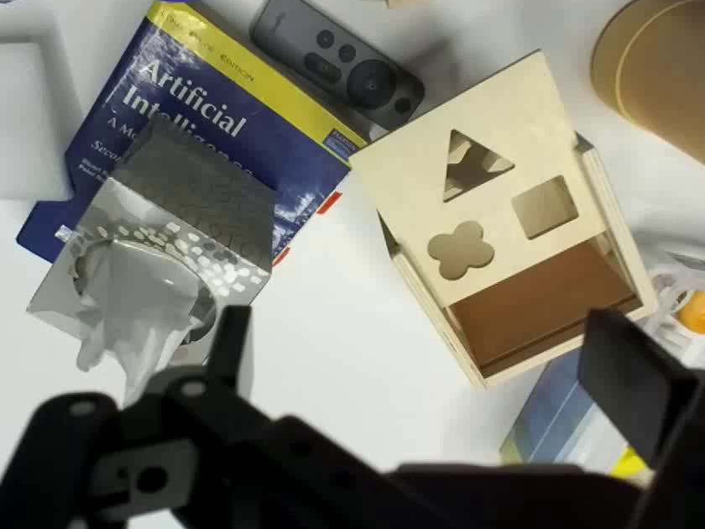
In three-dimensional space, how far apart are the wooden shape box @ (496, 182) and the remote @ (336, 61) (cm)? Roughly is fine. Tell me briefly.
Answer:
roughly 16 cm
In three-dimensional space, how far apart are the spot at (489, 348) and the spot at (535, 175) (cm)? Roughly is fine. Tell me briefly.
Answer:
roughly 14 cm
In three-dimensional space, how far apart are the spot at (119, 398) and the spot at (139, 322) (cm)? Roughly is fine. Tell me briefly.
Answer:
roughly 33 cm
In three-dimensional space, how far apart are the spot at (49, 76) and the spot at (100, 51) (cm)? Roughly is fine. Tell me briefly.
Answer:
roughly 5 cm
Which of these is closer to the viewer: the spot at (119, 398) or the wooden shape box @ (496, 182)? Answer in a sentence.
Answer:
I'd say the wooden shape box @ (496, 182).
Say the depth of the remote @ (336, 61). [cm] Roughly is fine. Tell me briefly.
Answer:
47 cm.
Distance of the spot at (100, 51) from the lens (cm)? Roughly is fine. Tell me briefly.
Answer:
45 cm from the camera.
